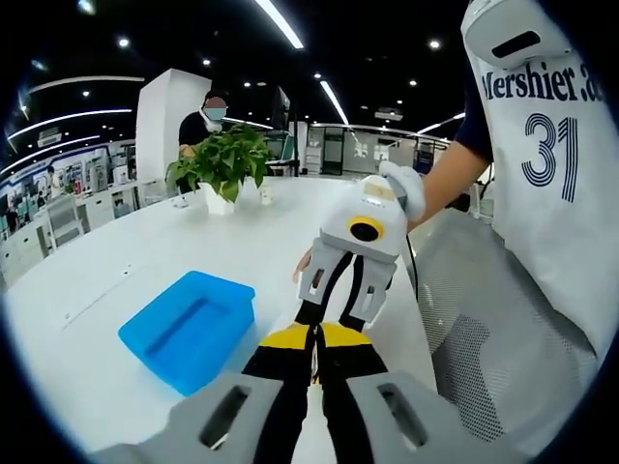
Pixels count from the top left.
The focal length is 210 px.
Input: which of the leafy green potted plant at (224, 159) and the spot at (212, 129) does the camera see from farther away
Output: The spot at (212, 129).
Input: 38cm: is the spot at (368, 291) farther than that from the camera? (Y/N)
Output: N.
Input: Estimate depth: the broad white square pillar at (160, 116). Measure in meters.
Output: 1.915m.
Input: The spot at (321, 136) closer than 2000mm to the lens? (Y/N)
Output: N.
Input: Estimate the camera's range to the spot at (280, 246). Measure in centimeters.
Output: 49.5cm.
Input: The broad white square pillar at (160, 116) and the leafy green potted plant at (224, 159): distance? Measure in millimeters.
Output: 2726mm.
